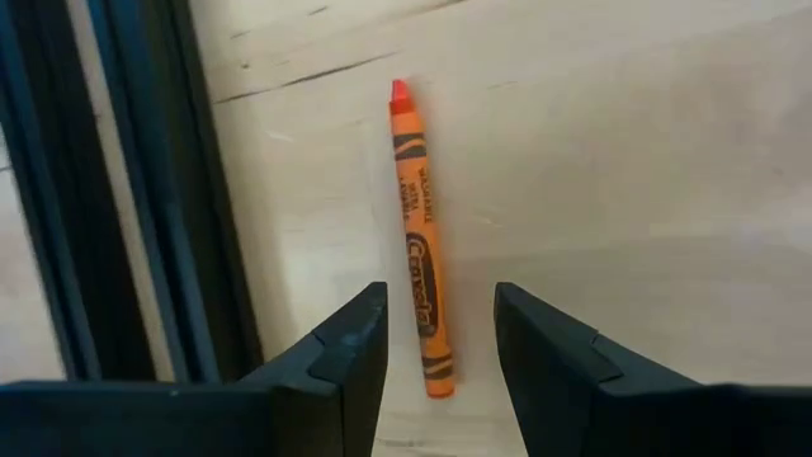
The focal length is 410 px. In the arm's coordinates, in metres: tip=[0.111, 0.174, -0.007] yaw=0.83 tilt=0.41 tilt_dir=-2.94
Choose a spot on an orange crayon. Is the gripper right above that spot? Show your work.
Orange crayon: at (419, 254)
Where the gripper would land: (446, 303)
Error right in the picture ≈ -0.006 m
Error up in the picture ≈ 0.013 m
Picture right, in the arm's axes = (cos(yaw), sin(yaw)) = (cos(0.83), sin(0.83)) = (0.675, 0.738)
Picture up, in the arm's axes = (-sin(yaw), cos(yaw)) = (-0.738, 0.675)
Move = error right × picture right + error up × picture up = -0.006 × (0.675, 0.738) + 0.013 × (-0.738, 0.675) = (-0.014, 0.004) m
New position = tip + move = (0.111, 0.174) + (-0.014, 0.004) = (0.097, 0.178) m
Distance to move = √((-0.014)² + 0.004²) = 0.015 m
Lined up (within 0.02 m)? 0.015 < 0.02, so yes
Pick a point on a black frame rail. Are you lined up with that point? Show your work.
Black frame rail: at (140, 191)
Where the gripper would land: (446, 303)
Error right in the picture ≈ -0.094 m
Error up in the picture ≈ 0.030 m
Picture right, in the arm's axes = (cos(yaw), sin(yaw)) = (cos(0.83), sin(0.83)) = (0.675, 0.738)
Picture up, in the arm's axes = (-sin(yaw), cos(yaw)) = (-0.738, 0.675)
Move = error right × picture right + error up × picture up = -0.094 × (0.675, 0.738) + 0.030 × (-0.738, 0.675) = (-0.086, -0.049) m
New position = tip + move = (0.111, 0.174) + (-0.086, -0.049) = (0.025, 0.125) m
Distance to move = √((-0.086)² + (-0.049)²) = 0.099 m
Lined up (within 0.02 m)? 0.099 ≥ 0.02, so no
